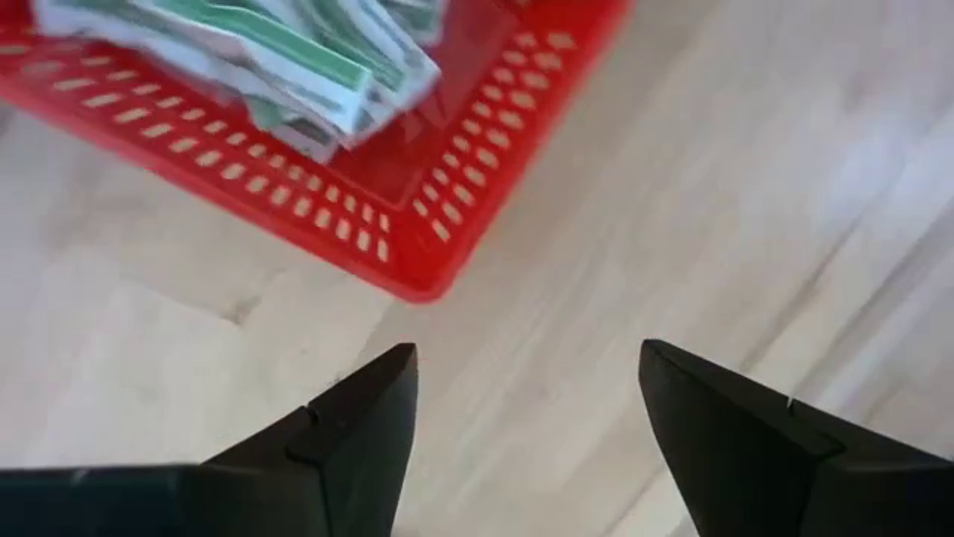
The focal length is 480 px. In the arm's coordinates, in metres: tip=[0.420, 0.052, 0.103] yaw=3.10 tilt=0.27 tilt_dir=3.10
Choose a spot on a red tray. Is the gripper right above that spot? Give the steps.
Red tray: pixel (446, 178)
Where the gripper would land: (441, 238)
Error right in the image ≈ -0.002 m
Error up in the image ≈ 0.028 m
Image right, in the arm's axes = (cos(yaw), sin(yaw)) = (cos(3.10), sin(3.10)) = (-0.999, 0.042)
Image up, in the arm's axes = (-sin(yaw), cos(yaw)) = (-0.042, -0.999)
Move = error right * image right + error up * image up = -0.002 * (-0.999, 0.042) + 0.028 * (-0.042, -0.999) = (0.001, -0.028) m
Target = tip + move = (0.420, 0.052) + (0.001, -0.028) = (0.421, 0.024) m
Length of the move = sqrt(0.001^2 + (-0.028)^2) = 0.028 m
Lined up (within 0.02 m)? 0.028 >= 0.02, so no
